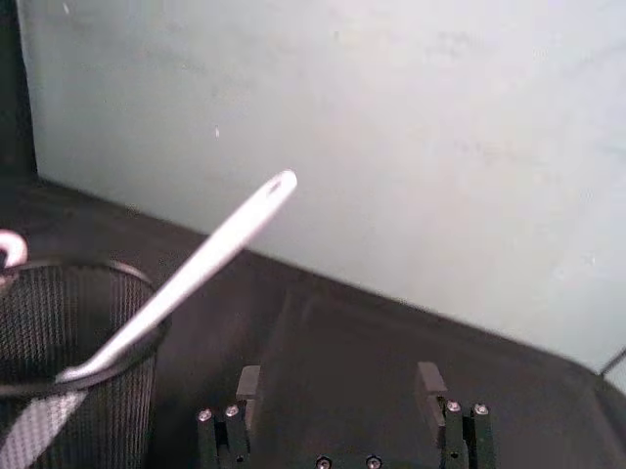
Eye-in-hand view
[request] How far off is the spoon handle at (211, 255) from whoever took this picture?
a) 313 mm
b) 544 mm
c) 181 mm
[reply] c
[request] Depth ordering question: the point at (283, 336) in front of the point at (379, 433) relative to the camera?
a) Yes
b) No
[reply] b
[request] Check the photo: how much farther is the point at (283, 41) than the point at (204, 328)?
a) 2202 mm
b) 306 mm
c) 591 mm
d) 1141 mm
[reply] b
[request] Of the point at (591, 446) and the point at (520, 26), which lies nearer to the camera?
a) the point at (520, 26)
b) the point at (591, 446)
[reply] b
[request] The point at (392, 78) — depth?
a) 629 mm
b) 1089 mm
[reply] a
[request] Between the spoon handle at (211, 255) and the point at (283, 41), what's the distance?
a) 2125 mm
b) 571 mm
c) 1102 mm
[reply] b
